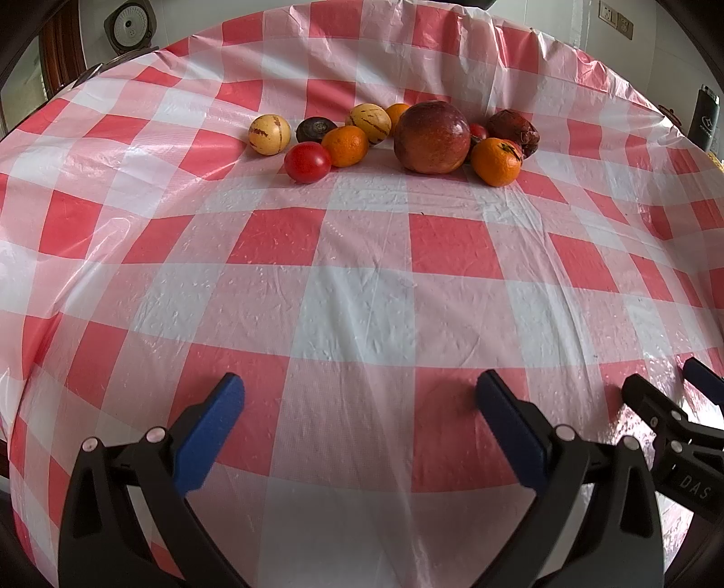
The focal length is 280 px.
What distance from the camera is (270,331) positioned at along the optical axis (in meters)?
0.13

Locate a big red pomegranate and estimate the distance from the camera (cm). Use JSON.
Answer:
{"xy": [431, 137], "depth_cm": 18.0}

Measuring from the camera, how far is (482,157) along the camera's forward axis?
0.638ft

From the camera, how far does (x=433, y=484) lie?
8.9 centimetres

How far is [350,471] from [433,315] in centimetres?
8.3

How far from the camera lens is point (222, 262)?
16.0cm

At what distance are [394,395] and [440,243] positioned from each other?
10.0 centimetres

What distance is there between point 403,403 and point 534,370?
69 millimetres

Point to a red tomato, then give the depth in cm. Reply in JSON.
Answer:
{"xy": [307, 162], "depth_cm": 19.2}

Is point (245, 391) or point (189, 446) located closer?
point (189, 446)

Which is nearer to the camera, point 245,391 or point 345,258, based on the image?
point 245,391

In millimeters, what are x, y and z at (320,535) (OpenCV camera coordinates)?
(-15, 91, 77)

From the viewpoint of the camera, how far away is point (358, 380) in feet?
0.38

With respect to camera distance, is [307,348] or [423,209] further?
[423,209]

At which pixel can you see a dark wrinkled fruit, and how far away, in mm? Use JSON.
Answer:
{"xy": [514, 128], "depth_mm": 221}

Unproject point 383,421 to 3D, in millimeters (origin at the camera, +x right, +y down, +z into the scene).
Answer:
(9, 50, 106)

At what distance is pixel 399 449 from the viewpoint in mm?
99

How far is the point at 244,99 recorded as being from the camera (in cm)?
24.6

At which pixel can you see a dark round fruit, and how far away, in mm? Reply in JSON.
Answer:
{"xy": [315, 129], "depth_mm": 235}

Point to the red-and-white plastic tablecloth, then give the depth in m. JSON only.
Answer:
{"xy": [362, 294], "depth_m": 0.144}

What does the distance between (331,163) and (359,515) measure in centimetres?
22.6

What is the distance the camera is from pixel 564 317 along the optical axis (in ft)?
0.44
